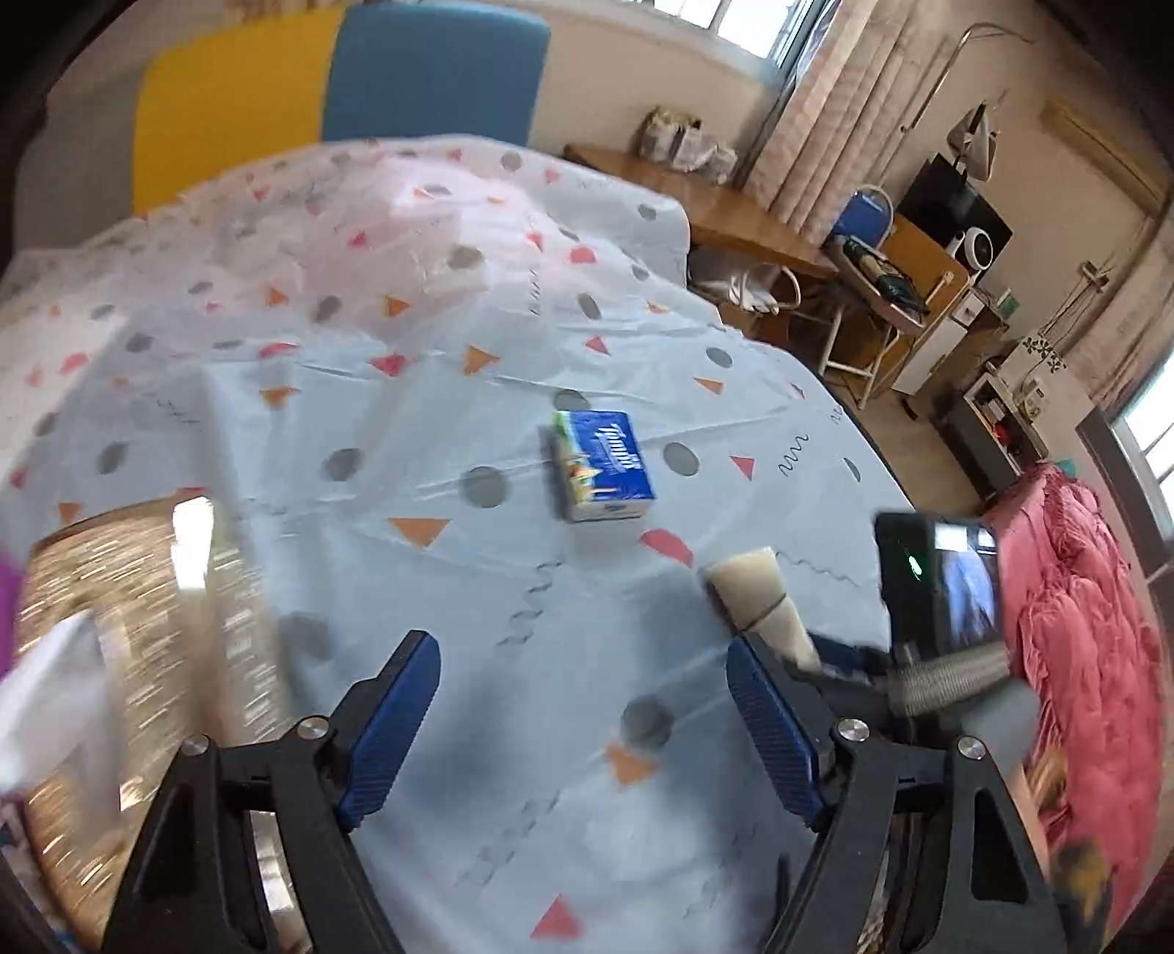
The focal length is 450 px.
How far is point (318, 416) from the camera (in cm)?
27.1
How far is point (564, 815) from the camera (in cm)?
19.1
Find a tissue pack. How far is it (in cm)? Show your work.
Location: (604, 464)
Endpoints: (587, 409), (614, 520)
Apparent size = √((614 − 587)² + (520 − 409)²) = 114 px
Actual size ≈ 7.9 cm
Depth = focal length × actual size ÷ apparent size = 450 × 7.9 ÷ 114 = 31.2 cm
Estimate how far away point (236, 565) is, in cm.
15.3
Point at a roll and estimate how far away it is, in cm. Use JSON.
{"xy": [760, 599], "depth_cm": 26.0}
